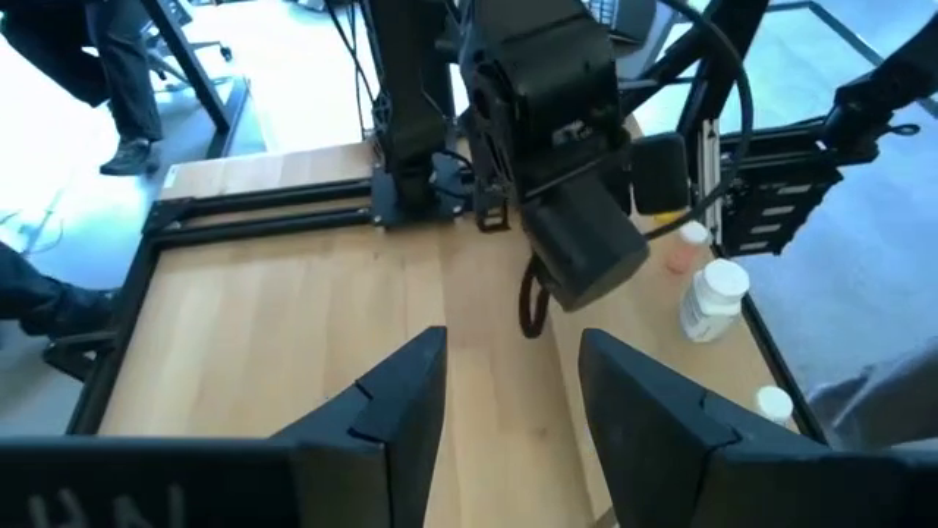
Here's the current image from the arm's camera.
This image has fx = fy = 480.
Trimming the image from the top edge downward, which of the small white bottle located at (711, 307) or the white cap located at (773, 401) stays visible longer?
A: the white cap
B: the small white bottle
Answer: A: the white cap
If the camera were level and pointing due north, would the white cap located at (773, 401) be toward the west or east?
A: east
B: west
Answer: A: east
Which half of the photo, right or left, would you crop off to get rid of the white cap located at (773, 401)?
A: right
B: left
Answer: A: right
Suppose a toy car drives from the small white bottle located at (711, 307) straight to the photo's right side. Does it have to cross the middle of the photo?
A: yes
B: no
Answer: B: no
